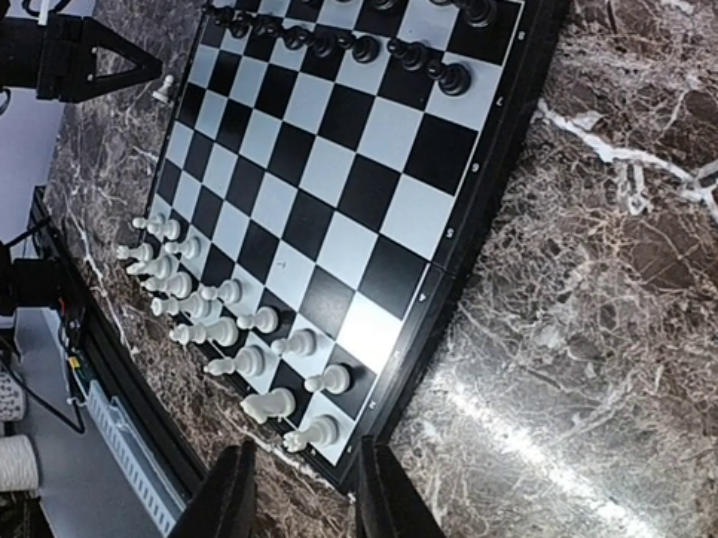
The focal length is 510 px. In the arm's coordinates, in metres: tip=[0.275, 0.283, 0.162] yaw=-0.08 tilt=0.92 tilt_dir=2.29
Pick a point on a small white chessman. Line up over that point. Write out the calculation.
Small white chessman: pixel (320, 433)
Where the gripper would land: (543, 358)
Gap right in the picture ≈ -0.114 m
Gap up in the picture ≈ -0.046 m
Picture right, in the arm's axes = (cos(yaw), sin(yaw)) = (cos(-0.08), sin(-0.08)) = (0.997, -0.080)
Picture up, in the arm's axes = (-sin(yaw), cos(yaw)) = (0.080, 0.997)
Move = gap right × picture right + gap up × picture up = -0.114 × (0.997, -0.080) + (-0.046) × (0.080, 0.997) = (-0.117, -0.037) m
Target = tip + move = (0.275, 0.283) + (-0.117, -0.037) = (0.158, 0.246) m
Length of the move = √((-0.117)² + (-0.037)²) = 0.123 m
Already lined up (within 0.02 m)? 0.123 ≥ 0.02, so no
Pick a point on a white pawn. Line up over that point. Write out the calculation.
White pawn: pixel (336, 378)
Where the gripper would land: (543, 358)
Gap right in the picture ≈ -0.103 m
Gap up in the picture ≈ -0.014 m
Picture right, in the arm's axes = (cos(yaw), sin(yaw)) = (cos(-0.08), sin(-0.08)) = (0.997, -0.080)
Picture up, in the arm's axes = (-sin(yaw), cos(yaw)) = (0.080, 0.997)
Move = gap right × picture right + gap up × picture up = -0.103 × (0.997, -0.080) + (-0.014) × (0.080, 0.997) = (-0.104, -0.006) m
Target = tip + move = (0.275, 0.283) + (-0.104, -0.006) = (0.171, 0.277) m
Length of the move = √((-0.104)² + (-0.006)²) = 0.104 m
Already lined up (within 0.02 m)? 0.104 ≥ 0.02, so no
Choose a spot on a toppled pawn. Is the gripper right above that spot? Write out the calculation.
Toppled pawn: pixel (247, 363)
Where the gripper would land: (543, 358)
Gap right in the picture ≈ -0.172 m
Gap up in the picture ≈ -0.014 m
Picture right, in the arm's axes = (cos(yaw), sin(yaw)) = (cos(-0.08), sin(-0.08)) = (0.997, -0.080)
Picture up, in the arm's axes = (-sin(yaw), cos(yaw)) = (0.080, 0.997)
Move = gap right × picture right + gap up × picture up = -0.172 × (0.997, -0.080) + (-0.014) × (0.080, 0.997) = (-0.173, 0.000) m
Target = tip + move = (0.275, 0.283) + (-0.173, 0.000) = (0.102, 0.283) m
Length of the move = √((-0.173)² + 0.000²) = 0.173 m
Lined up (within 0.02 m)? 0.173 ≥ 0.02, so no
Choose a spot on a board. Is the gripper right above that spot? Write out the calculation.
Board: pixel (336, 185)
Where the gripper would land: (543, 358)
Gap right in the picture ≈ -0.105 m
Gap up in the picture ≈ 0.089 m
Picture right, in the arm's axes = (cos(yaw), sin(yaw)) = (cos(-0.08), sin(-0.08)) = (0.997, -0.080)
Picture up, in the arm's axes = (-sin(yaw), cos(yaw)) = (0.080, 0.997)
Move = gap right × picture right + gap up × picture up = -0.105 × (0.997, -0.080) + 0.089 × (0.080, 0.997) = (-0.098, 0.097) m
Target = tip + move = (0.275, 0.283) + (-0.098, 0.097) = (0.177, 0.380) m
Length of the move = √((-0.098)² + 0.097²) = 0.138 m
Lined up (within 0.02 m)? 0.138 ≥ 0.02, so no
